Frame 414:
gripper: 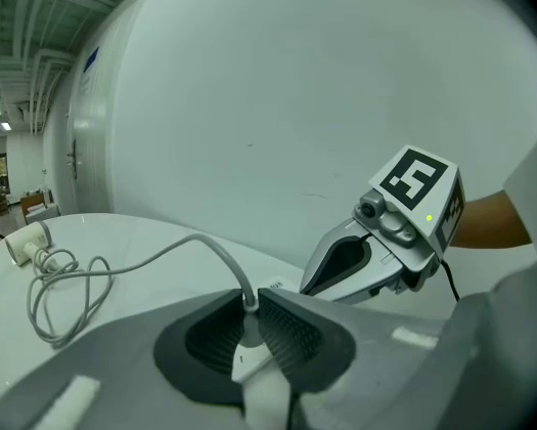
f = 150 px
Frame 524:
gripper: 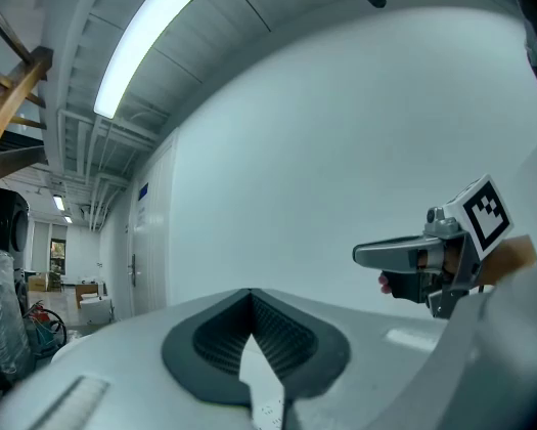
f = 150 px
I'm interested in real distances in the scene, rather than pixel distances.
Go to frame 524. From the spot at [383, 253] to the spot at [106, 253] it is 4220 millimeters.
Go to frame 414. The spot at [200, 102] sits 322 millimeters from the camera.
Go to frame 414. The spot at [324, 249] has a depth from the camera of 180 millimeters.
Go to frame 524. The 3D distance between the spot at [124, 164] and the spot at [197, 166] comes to 1746 millimeters.
